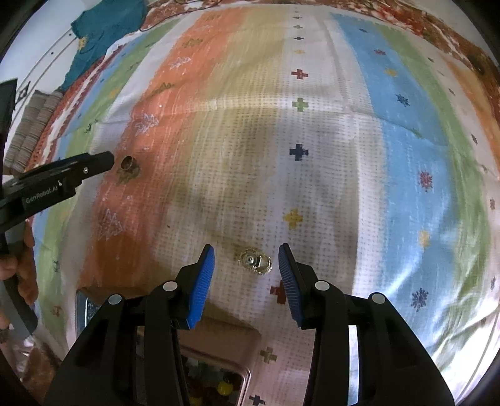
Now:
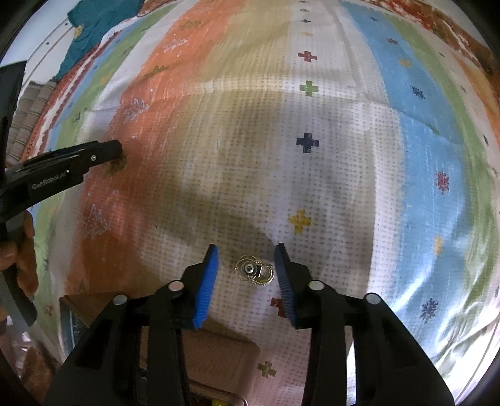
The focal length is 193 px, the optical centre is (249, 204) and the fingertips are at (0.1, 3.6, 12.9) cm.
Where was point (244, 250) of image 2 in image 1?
[246, 244]
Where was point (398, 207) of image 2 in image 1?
[382, 205]
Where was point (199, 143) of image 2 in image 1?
[206, 154]
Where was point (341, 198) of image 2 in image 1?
[329, 198]
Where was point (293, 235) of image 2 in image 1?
[288, 231]
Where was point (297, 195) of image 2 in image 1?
[291, 196]
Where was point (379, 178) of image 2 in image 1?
[363, 179]
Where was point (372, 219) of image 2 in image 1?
[356, 215]
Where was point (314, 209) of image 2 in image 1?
[305, 207]
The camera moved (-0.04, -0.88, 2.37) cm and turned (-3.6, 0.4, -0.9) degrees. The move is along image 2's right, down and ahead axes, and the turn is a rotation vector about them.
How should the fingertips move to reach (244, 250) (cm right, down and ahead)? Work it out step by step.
Match in image 1: (246, 244)
Lens distortion: small
Without the rotation = (246, 244) rotated by (3.6, -0.4, 0.9) degrees = (244, 231)
Disparity in y = 231 - 250 = -19 px
Pixels from centre = 231 - 204 = 27 px
Depth = (focal length × move down - pixels from centre × move ahead) / disparity = (193 × (-0.88) - 27 × 2.37) / (-19) = (-169.84 - 63.99) / (-19) = -233.83 / (-19) = 12.3 cm
Right of the camera = (x - centre x) × depth / focal length = (244 - 249) × 12.3 / 193 = -0.3 cm
Down from the camera = (y - centre y) × depth / focal length = (250 - 204) × 12.3 / 193 = 2.9 cm
Offset = (right, down, depth) - fingertips = (-0.3, 2.9, 12.3) - (0.1, 3.6, 12.9) = (-0.4, -0.7, -0.6) cm
Would the fingertips close on that exact spot? yes
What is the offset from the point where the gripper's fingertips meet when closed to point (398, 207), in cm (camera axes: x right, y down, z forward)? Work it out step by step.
Match in image 1: (382, 205)
Lens distortion: too large to triangulate
Depth ≈ 11.2 cm
Right of the camera ≈ 11.1 cm
Down from the camera ≈ 0.2 cm
Offset = (right, down, depth) - fingertips = (11.1, 0.2, 11.2) - (0.1, 3.6, 12.9) = (11.0, -3.4, -1.7) cm
Would the fingertips close on that exact spot? no
